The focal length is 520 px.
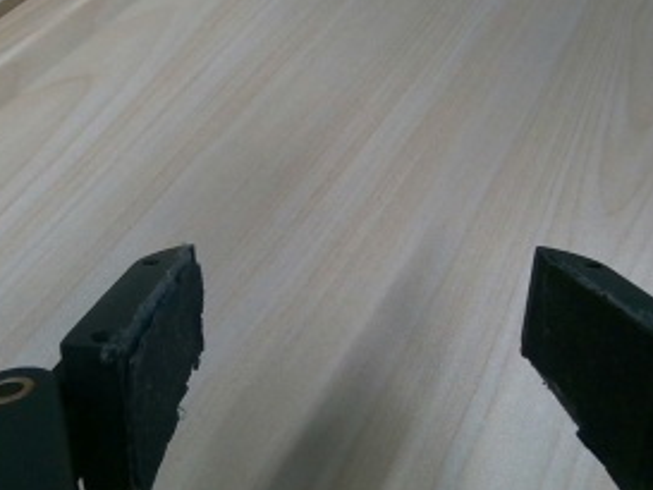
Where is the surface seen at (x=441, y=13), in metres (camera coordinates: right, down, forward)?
(0.045, -0.092, 0.207)

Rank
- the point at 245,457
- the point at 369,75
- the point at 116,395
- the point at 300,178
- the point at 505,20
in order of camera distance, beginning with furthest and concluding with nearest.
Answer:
1. the point at 505,20
2. the point at 369,75
3. the point at 300,178
4. the point at 245,457
5. the point at 116,395

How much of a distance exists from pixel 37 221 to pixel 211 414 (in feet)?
0.249

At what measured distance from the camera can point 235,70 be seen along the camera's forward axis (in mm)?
181

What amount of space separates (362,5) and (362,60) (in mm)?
29

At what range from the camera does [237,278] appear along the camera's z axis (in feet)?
0.484

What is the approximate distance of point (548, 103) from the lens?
19.2 cm

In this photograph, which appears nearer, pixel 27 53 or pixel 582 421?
pixel 582 421

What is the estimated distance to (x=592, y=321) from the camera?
0.082 meters

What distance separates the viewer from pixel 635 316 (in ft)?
0.242

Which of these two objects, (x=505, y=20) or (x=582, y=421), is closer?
(x=582, y=421)

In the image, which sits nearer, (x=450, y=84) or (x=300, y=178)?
(x=300, y=178)

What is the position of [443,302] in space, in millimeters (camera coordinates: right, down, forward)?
(34, 17, 152)

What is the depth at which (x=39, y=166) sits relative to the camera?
0.155 m

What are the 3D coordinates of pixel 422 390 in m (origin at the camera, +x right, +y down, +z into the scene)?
(0.026, 0.039, 0.140)

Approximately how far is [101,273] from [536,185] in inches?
5.50

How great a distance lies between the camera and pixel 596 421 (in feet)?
0.267

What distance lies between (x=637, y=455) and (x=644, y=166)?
14.3cm

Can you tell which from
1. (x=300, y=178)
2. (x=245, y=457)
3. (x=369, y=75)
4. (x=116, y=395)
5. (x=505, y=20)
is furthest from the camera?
(x=505, y=20)

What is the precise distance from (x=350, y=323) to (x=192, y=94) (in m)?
0.094

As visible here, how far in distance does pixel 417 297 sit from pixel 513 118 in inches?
3.18

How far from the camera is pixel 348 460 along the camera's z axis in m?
0.130

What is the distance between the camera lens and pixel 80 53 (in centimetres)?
17.6
